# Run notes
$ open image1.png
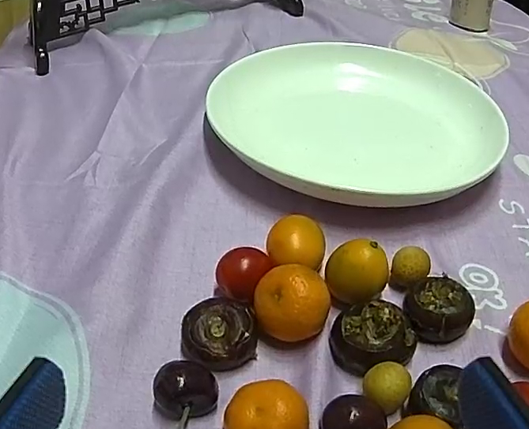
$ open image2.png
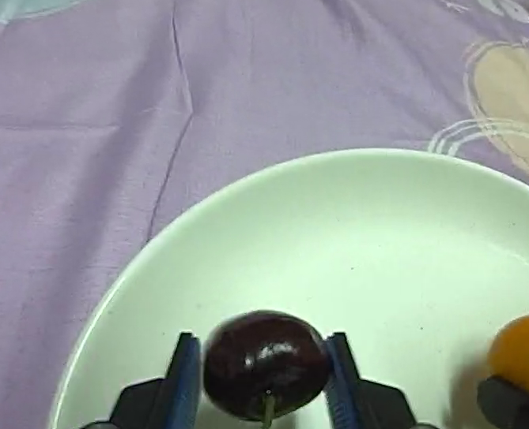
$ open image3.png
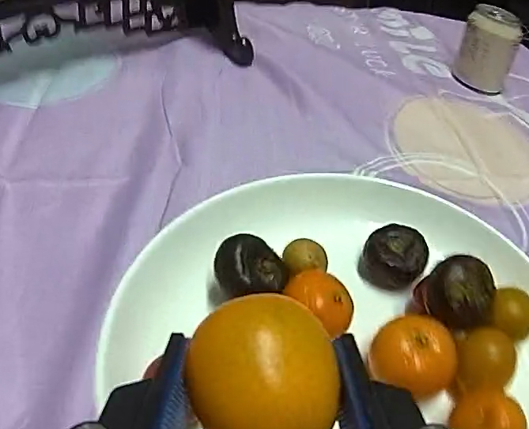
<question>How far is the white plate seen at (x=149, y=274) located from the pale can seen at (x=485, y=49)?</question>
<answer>Looks like 427 mm.</answer>
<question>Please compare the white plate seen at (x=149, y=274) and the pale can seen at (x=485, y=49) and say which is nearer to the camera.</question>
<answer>The white plate, by the look of it.</answer>
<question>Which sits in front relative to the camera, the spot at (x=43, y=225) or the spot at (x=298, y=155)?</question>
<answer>The spot at (x=43, y=225) is nearer the lens.</answer>
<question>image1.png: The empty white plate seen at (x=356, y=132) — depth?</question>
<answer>407 mm.</answer>
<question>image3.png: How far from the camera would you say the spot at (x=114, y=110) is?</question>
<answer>Close to 399 mm.</answer>
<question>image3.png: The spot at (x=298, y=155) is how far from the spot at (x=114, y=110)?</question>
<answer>Approximately 163 mm.</answer>
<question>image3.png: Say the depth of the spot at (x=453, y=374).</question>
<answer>About 218 mm from the camera.</answer>
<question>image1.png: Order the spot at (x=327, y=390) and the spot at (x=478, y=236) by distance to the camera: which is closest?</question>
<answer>I'd say the spot at (x=327, y=390).</answer>
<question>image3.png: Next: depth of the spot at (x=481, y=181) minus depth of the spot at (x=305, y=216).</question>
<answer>Around 77 mm deeper.</answer>
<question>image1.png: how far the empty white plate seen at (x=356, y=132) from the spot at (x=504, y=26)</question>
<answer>It's about 468 mm.</answer>
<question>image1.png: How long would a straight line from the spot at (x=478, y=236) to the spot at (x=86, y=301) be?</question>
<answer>~262 mm</answer>
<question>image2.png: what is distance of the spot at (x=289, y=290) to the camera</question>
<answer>179 mm, roughly.</answer>
